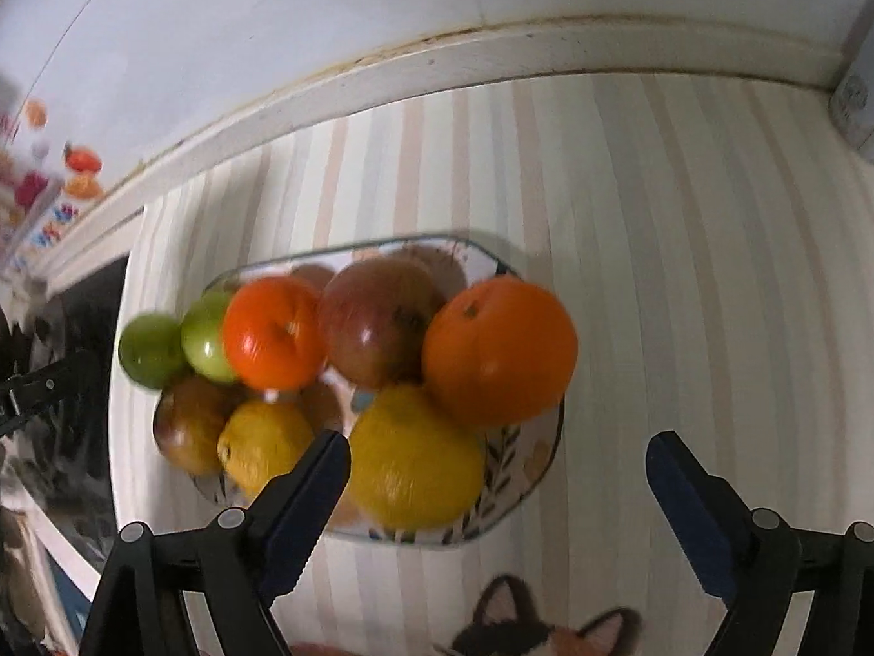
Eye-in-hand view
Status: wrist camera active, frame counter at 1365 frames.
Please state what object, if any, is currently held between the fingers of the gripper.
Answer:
Nothing is held.
What's the range from the camera to the yellow lemon near (412,458)? (Unit: centimeters) No need to be exact.
Answer:
14cm
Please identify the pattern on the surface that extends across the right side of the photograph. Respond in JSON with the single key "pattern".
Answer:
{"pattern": "stripes"}
how wide would u say the big orange near (499,351) is
(Unit: centimeters) No need to be exact.
Answer:
6cm
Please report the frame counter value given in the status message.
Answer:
1365 frames
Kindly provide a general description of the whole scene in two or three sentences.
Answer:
A decorated plate holding an assortment of green, orange, yellow and reddish-brown fruit rests on a light-coloured tabletop. A pale wall runs along the back, with colourful decorations at the left. The two dark fingers of a gripper are visible in the foreground.
